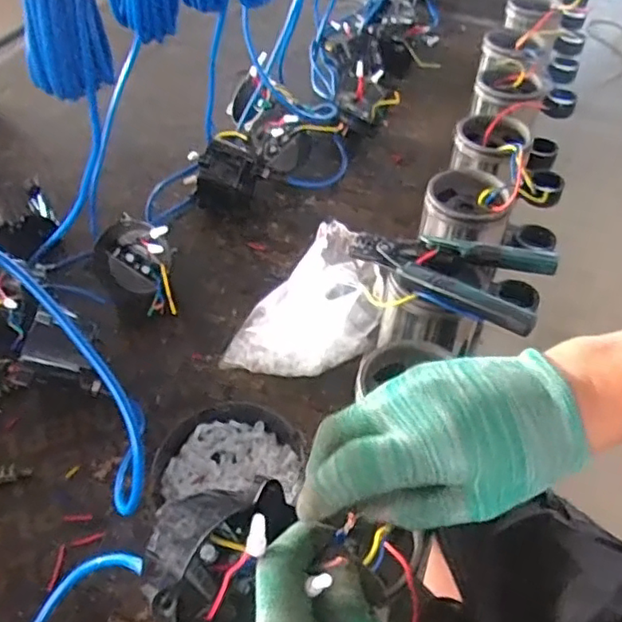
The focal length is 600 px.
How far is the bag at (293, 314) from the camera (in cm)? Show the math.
Edges: (338, 221), (220, 368)
Real size across the line of sight: about 22.0 cm
Size in the image = sqrt((338 - 220)^2 + (368 - 221)^2) = 189 px
Depth = focal length * real size / size in the image = 600 * 22.0 / 189 = 69.8 cm
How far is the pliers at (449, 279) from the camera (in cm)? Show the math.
Edges: (355, 233), (539, 300)
Real size across the line of sight: about 17.7 cm
Size in the image = sqrt((539 - 355)^2 + (300 - 233)^2) = 196 px
Depth = focal length * real size / size in the image = 600 * 17.7 / 196 = 54.2 cm
